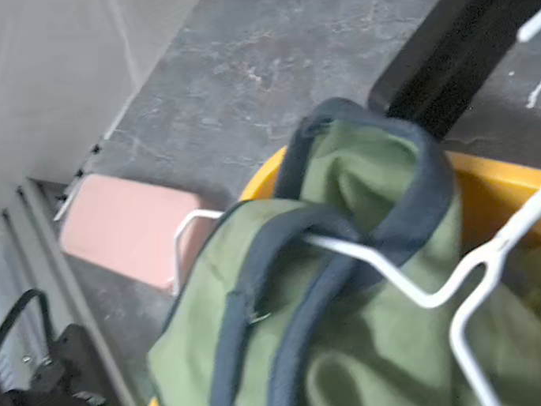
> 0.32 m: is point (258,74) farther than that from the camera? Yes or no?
yes
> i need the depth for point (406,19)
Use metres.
0.368 m
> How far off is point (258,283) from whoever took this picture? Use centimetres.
18.5 cm
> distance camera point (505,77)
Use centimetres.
30.0 cm
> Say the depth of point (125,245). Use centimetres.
43.5 cm
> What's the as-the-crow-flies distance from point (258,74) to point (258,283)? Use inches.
11.4 in
